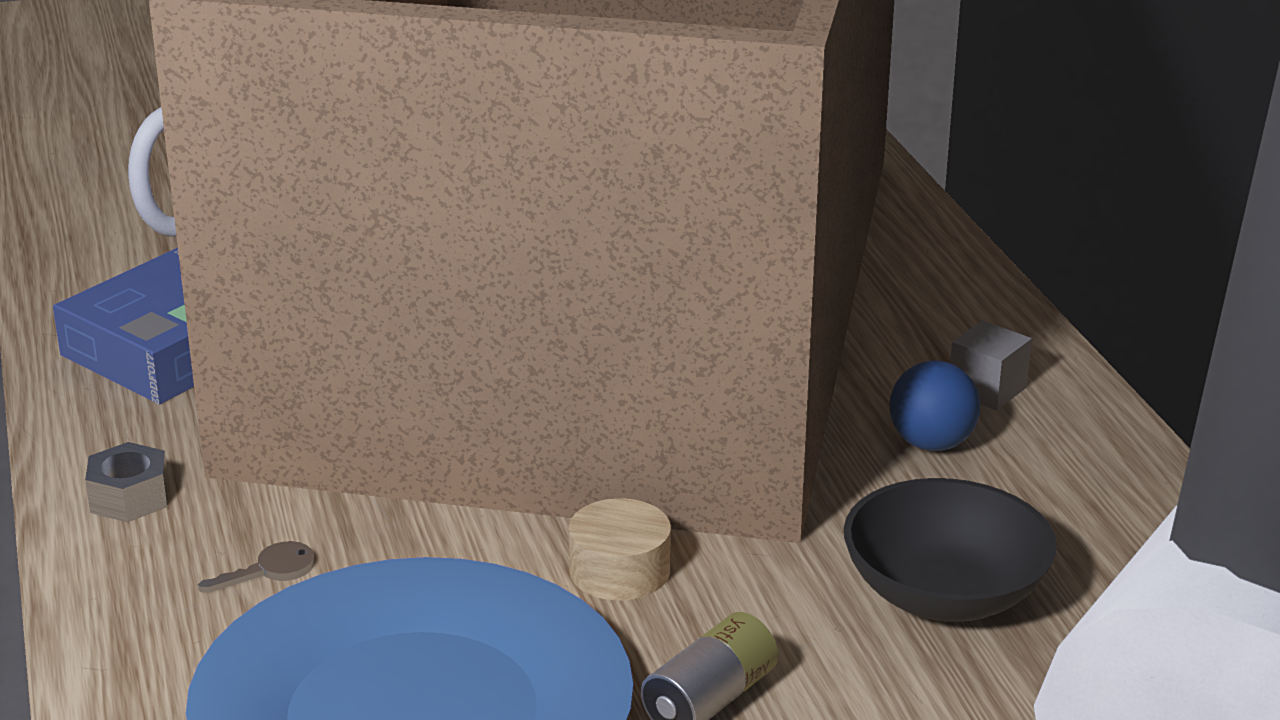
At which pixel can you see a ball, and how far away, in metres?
(934, 405), 0.940 metres

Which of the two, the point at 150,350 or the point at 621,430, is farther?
the point at 150,350

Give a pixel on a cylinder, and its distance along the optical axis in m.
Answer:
[619, 549], 0.862 m

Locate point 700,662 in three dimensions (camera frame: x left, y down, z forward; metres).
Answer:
(-0.022, 0.110, 0.793)

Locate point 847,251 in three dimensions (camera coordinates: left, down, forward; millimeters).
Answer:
(-96, -50, 1009)

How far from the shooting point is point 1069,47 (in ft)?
4.891

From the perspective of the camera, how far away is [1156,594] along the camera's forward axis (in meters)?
0.499

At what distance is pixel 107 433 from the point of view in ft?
3.200

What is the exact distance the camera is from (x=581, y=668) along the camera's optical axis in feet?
2.668

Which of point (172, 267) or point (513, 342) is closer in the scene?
point (513, 342)

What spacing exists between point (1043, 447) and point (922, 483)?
97 millimetres

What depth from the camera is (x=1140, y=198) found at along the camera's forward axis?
4.670ft

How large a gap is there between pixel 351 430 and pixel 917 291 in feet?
1.052

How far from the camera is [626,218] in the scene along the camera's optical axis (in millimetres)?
842

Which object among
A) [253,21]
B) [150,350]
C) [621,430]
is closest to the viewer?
[253,21]

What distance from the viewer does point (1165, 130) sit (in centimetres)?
137.9

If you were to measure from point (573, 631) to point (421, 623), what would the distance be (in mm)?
61

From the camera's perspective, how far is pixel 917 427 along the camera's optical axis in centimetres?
94.5

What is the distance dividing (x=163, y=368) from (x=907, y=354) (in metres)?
0.348
